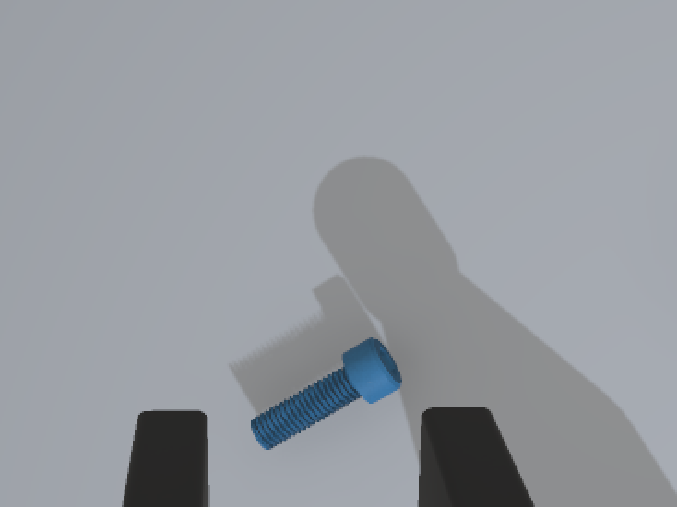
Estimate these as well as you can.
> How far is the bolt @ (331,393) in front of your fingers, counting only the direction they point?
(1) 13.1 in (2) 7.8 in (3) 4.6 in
(2) 7.8 in
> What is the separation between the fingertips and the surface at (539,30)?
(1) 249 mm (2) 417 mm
(1) 249 mm
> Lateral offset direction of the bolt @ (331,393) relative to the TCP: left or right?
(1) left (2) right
(2) right
